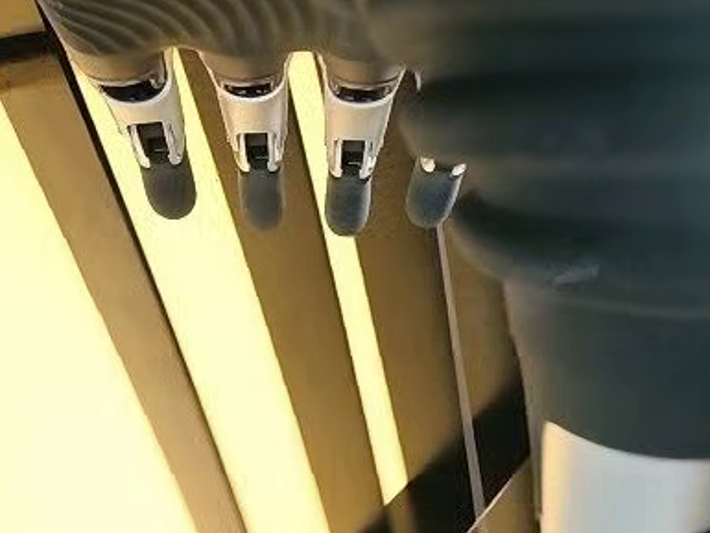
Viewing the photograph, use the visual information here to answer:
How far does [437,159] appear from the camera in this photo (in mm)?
73

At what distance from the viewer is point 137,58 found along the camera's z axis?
0.095 metres

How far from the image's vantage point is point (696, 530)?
83mm

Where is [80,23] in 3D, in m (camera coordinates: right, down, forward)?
(-0.039, -0.034, 0.085)

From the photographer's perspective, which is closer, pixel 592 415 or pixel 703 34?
pixel 703 34

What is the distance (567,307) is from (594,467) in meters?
0.028

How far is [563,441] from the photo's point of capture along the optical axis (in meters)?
0.083

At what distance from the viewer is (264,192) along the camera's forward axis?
0.603 feet

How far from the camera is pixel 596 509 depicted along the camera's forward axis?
0.280 ft

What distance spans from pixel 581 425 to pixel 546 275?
0.080 ft

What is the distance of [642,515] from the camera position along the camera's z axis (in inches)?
3.27

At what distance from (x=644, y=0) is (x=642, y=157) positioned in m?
0.013

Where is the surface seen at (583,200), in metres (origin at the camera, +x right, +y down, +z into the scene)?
(0.023, -0.006, 0.064)

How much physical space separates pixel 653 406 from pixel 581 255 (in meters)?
0.023

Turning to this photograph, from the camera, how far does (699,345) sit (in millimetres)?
68

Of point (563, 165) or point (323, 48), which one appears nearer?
point (563, 165)

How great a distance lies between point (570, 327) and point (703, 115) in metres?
0.025

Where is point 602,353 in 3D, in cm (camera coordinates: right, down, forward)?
(2.9, 1.1, 7.2)

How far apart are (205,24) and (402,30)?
3.1cm

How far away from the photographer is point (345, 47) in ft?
0.283
